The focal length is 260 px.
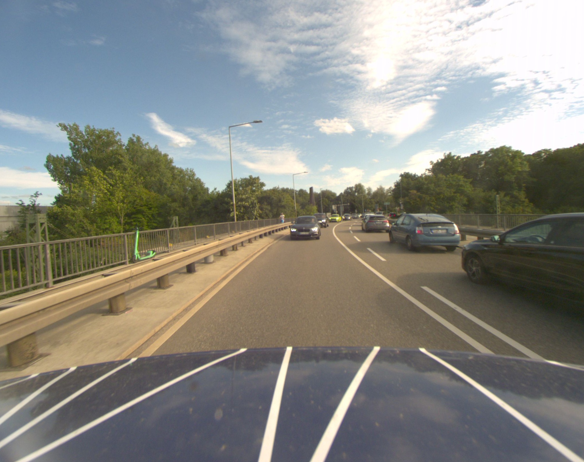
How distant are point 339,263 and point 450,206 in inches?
2133

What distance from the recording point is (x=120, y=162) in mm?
60376

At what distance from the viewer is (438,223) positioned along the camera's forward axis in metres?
9.55

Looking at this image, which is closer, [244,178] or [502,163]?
[244,178]

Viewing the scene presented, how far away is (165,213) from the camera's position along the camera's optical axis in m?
50.2

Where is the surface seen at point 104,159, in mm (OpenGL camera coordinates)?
(-42907, 16173, -57704)

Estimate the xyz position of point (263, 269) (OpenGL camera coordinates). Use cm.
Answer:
(-87, -118, -795)

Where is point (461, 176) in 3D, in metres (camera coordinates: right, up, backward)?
(36.88, 12.00, -56.26)

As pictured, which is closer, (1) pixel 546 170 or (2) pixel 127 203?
(2) pixel 127 203

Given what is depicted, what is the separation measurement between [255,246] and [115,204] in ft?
127

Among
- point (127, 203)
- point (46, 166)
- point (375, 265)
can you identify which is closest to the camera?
point (375, 265)

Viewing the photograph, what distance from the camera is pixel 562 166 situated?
193 feet

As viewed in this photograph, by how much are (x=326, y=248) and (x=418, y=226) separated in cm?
409

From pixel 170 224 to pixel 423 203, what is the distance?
51.2 metres

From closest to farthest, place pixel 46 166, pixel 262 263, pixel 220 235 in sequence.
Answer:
1. pixel 262 263
2. pixel 220 235
3. pixel 46 166

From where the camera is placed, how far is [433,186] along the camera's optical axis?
2167 inches

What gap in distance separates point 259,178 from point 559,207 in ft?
216

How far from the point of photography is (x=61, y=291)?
5850 millimetres

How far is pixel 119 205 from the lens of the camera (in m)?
39.4

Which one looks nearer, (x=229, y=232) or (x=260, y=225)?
(x=229, y=232)

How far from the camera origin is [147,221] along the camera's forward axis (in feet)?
159

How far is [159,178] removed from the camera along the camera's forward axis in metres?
59.7

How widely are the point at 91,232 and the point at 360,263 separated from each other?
1619 inches
